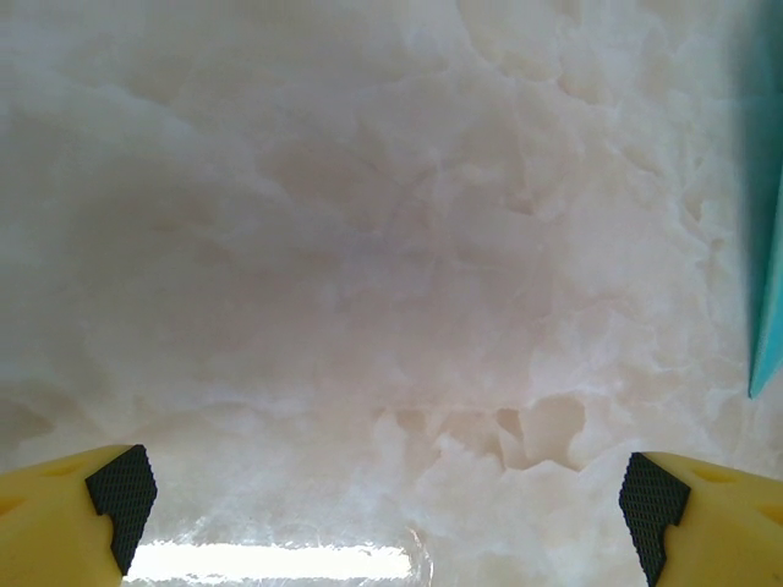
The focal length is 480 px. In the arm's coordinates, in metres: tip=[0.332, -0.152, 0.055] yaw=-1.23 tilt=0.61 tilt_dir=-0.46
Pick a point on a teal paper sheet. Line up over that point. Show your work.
Teal paper sheet: pixel (767, 360)
Spot straight below the gripper: (317, 415)
Gap right in the image ≈ 0.208 m
Gap up in the image ≈ 0.001 m
Image right, in the arm's axes = (cos(yaw), sin(yaw)) = (cos(-1.23), sin(-1.23)) = (0.334, -0.942)
Image up, in the arm's axes = (-sin(yaw), cos(yaw)) = (0.942, 0.334)
Move = gap right · image right + gap up · image up = 0.208 · (0.334, -0.942) + 0.001 · (0.942, 0.334) = (0.070, -0.196) m
Target = tip + move = (0.332, -0.152) + (0.070, -0.196) = (0.402, -0.348) m
Distance to move = √(0.070² + (-0.196)²) = 0.208 m
Lined up before moving (within 0.02 m)? 0.208 ≥ 0.02, so no
